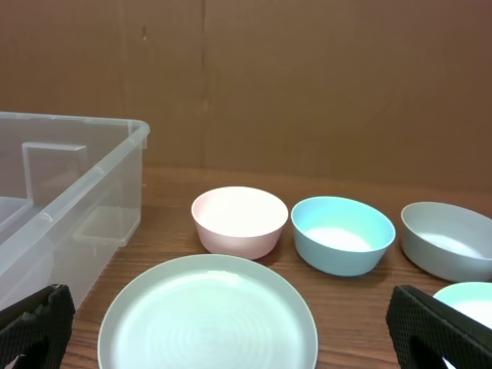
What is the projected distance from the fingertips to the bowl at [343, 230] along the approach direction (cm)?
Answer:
approximately 31 centimeters
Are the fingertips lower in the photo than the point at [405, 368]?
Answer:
no
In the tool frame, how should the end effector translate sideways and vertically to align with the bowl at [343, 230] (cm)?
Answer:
right: 16 centimeters / down: 17 centimeters
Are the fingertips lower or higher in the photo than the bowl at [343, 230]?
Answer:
lower
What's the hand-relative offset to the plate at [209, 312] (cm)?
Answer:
left: 2 centimeters / down: 18 centimeters / forward: 17 centimeters
